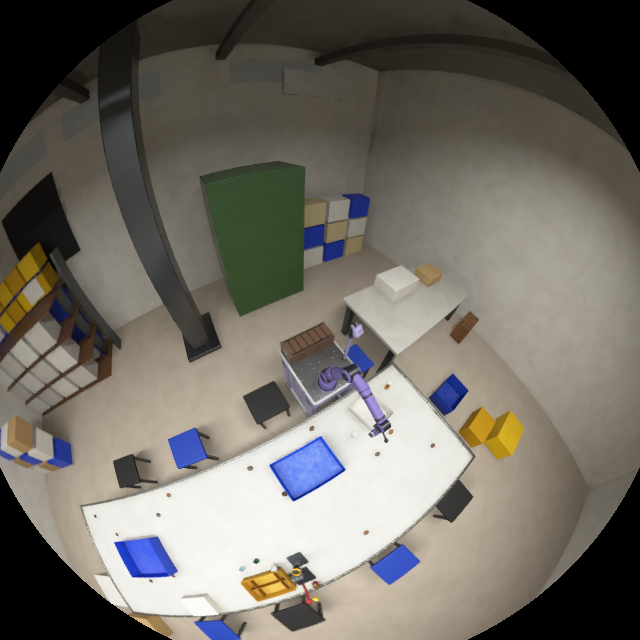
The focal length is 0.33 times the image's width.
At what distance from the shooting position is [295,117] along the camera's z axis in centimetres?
263.1

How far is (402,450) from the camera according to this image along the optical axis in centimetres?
166.7

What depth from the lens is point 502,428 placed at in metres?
2.039

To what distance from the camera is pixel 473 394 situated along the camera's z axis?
280.3 centimetres

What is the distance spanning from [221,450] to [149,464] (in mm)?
1249

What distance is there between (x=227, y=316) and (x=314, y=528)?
11.404 feet

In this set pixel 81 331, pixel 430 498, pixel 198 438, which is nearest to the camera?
pixel 430 498

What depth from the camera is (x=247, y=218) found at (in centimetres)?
249.1

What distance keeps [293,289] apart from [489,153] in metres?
4.454

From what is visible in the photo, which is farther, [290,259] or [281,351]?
[290,259]

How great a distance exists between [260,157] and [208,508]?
16.304 feet

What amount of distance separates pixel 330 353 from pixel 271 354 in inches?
53.23

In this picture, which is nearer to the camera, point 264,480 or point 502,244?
point 264,480

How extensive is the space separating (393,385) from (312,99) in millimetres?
4957

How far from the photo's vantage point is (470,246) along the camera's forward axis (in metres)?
3.146

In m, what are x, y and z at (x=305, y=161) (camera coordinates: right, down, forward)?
(-0.294, -3.213, 3.465)

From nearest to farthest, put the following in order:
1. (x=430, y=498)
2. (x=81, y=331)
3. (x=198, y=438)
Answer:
(x=430, y=498) → (x=198, y=438) → (x=81, y=331)

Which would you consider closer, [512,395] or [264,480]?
[264,480]

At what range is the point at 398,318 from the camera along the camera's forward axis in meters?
2.765

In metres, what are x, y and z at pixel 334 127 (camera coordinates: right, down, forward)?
(0.301, -3.992, 3.116)

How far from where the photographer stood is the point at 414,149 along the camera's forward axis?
119.13 inches

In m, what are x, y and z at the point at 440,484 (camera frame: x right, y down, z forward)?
(1.178, 1.608, 1.394)

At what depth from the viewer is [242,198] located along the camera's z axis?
2250 mm
